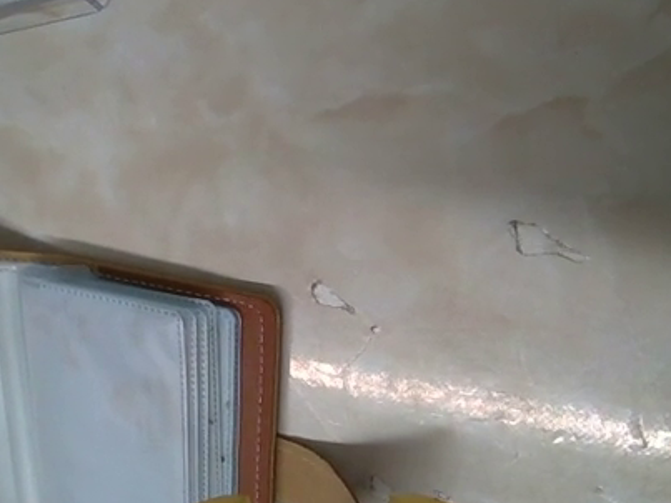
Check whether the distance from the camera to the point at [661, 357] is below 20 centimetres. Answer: Yes.
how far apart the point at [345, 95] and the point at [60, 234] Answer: 99 millimetres.
